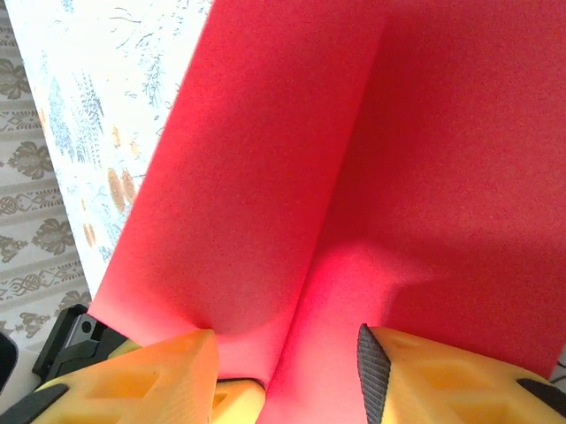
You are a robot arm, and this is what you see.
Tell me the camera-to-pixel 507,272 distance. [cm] 6.3 cm
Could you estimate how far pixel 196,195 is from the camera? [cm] 8.3 cm
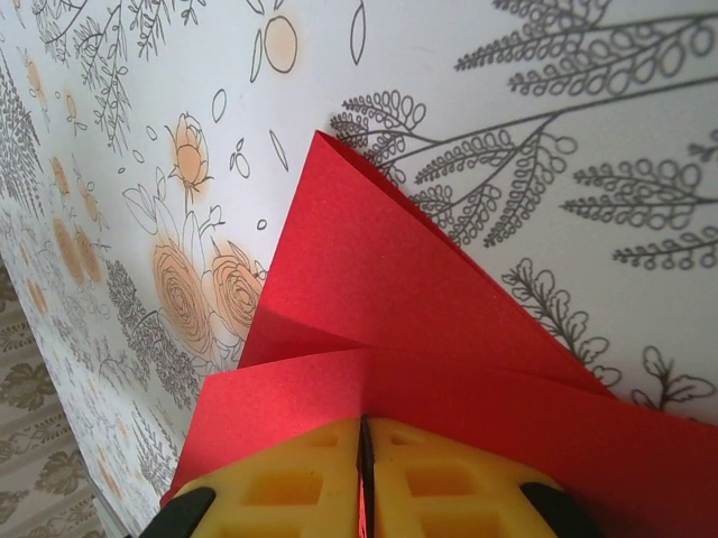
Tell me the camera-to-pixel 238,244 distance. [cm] 10.8 cm
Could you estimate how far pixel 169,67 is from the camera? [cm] 10.5 cm
